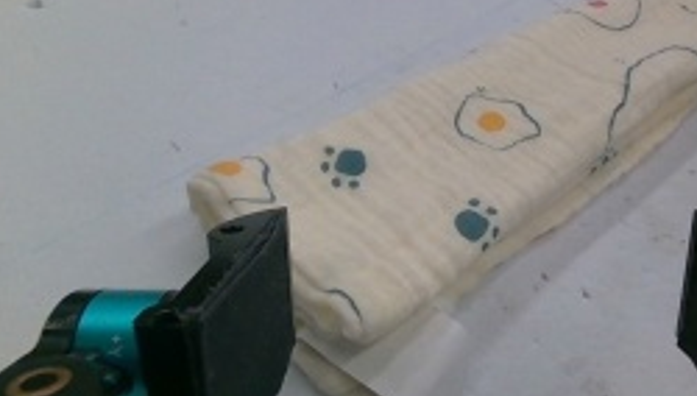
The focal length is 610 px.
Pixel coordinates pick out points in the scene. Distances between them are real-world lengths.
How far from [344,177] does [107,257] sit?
0.074m

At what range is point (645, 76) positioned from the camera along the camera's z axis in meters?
0.215

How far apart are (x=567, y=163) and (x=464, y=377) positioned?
0.078m

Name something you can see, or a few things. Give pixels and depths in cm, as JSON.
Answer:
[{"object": "cloth", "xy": [494, 149], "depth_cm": 19.5}]

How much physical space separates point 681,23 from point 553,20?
63 millimetres

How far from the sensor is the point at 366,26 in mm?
271

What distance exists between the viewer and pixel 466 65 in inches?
8.87

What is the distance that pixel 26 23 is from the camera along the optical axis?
258mm

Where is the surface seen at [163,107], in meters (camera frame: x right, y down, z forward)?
(-0.066, -0.033, 0.231)

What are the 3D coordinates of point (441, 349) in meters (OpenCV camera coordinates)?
(0.026, 0.041, 0.162)

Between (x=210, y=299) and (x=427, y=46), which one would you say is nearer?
(x=210, y=299)

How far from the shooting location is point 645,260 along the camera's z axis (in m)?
0.195

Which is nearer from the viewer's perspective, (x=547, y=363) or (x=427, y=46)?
(x=547, y=363)

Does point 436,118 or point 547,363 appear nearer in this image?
point 547,363

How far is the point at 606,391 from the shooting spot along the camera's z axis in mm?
165

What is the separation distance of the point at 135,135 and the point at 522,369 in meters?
0.152

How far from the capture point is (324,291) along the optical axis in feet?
0.498

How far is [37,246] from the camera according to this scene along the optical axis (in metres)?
0.190
